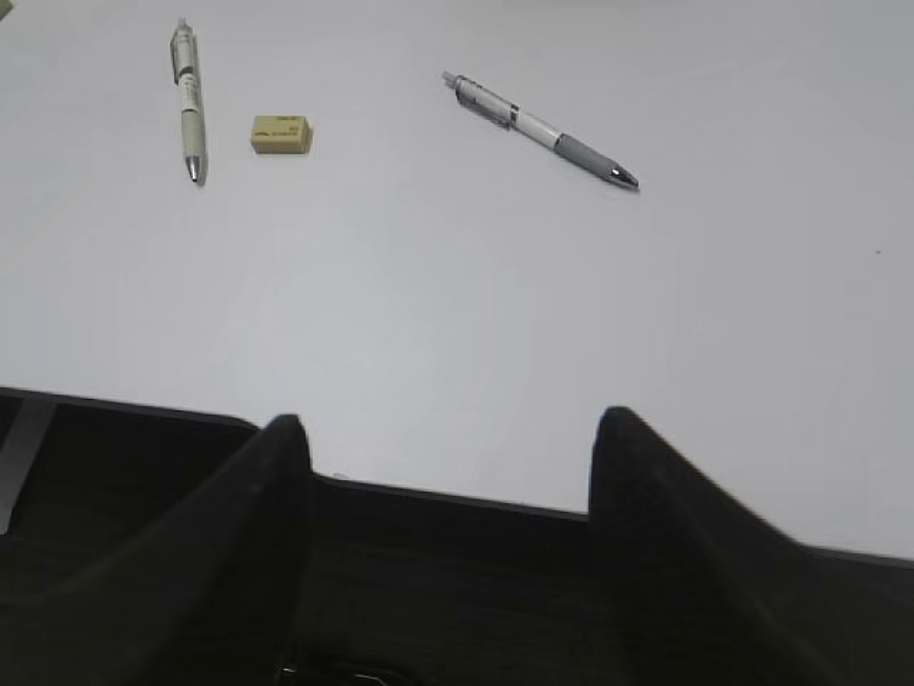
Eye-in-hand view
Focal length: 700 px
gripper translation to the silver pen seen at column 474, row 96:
2.1 centimetres to the right / 1.7 centimetres up / 35.4 centimetres forward
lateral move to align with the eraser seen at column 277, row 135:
10.0 centimetres to the left
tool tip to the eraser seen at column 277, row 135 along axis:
34.0 centimetres
